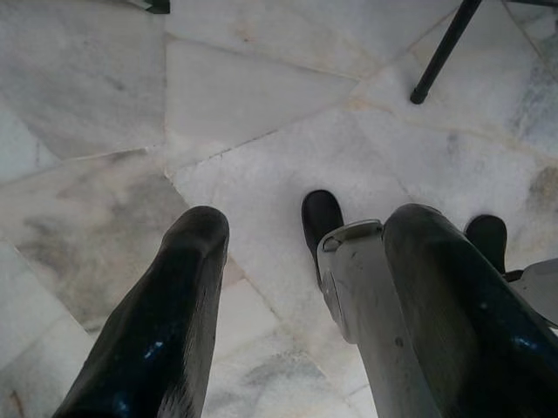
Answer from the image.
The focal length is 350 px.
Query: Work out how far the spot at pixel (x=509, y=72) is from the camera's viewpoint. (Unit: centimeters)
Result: It's about 59.6 centimeters away.
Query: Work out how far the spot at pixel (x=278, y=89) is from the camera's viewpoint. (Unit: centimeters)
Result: It's about 60.4 centimeters away.
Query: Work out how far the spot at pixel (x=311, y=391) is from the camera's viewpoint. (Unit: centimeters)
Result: It's about 65.2 centimeters away.
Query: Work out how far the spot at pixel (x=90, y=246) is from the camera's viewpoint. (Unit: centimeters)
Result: It's about 63.7 centimeters away.
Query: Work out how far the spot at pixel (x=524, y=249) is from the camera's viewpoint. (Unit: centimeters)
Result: It's about 62.8 centimeters away.
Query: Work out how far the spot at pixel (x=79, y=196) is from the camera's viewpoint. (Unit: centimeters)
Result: It's about 62.7 centimeters away.
